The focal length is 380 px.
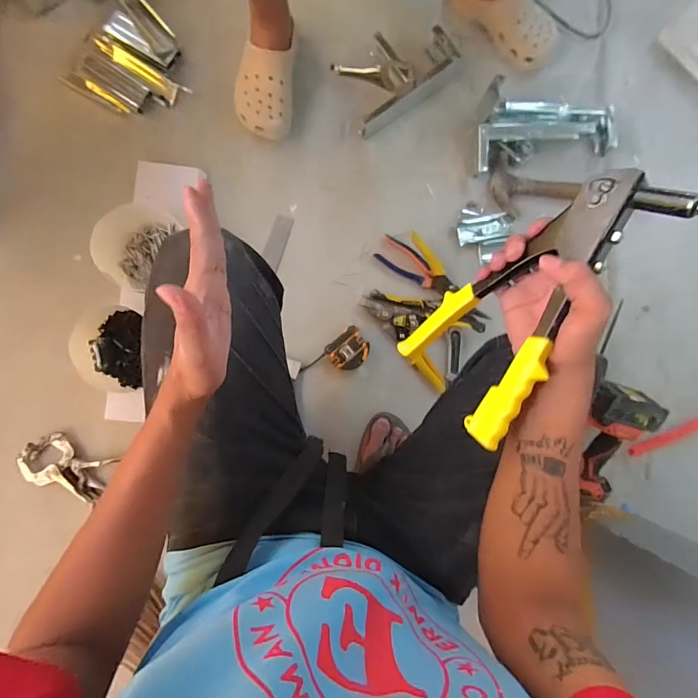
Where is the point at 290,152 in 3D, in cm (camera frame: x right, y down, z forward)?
(-11.6, -39.2, 76.5)

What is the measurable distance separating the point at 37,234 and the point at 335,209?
562 mm

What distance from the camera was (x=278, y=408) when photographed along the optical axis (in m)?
0.434

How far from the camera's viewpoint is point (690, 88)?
0.815 m

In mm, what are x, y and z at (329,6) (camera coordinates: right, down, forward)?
(-40, -692, 777)

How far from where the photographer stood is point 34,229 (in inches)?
28.36

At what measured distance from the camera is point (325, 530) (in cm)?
38.9

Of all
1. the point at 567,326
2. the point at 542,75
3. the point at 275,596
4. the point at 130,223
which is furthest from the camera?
the point at 542,75

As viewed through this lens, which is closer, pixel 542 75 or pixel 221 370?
pixel 221 370

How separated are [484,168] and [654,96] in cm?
48.1

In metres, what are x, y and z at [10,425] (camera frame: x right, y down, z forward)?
(-0.623, 0.141, 0.706)

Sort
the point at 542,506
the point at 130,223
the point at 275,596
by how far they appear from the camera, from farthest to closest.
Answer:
the point at 130,223, the point at 542,506, the point at 275,596

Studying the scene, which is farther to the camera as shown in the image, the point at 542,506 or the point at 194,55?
the point at 194,55

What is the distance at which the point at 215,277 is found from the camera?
32.7 cm

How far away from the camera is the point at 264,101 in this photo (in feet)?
2.312

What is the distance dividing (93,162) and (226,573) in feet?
2.518

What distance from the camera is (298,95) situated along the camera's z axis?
2.456 ft

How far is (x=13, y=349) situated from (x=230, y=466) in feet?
2.036

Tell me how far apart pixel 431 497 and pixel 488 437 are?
0.135m

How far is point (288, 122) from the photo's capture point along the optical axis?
0.750m

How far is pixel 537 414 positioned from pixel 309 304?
491 millimetres

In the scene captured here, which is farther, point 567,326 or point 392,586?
point 392,586

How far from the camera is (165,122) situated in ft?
2.440
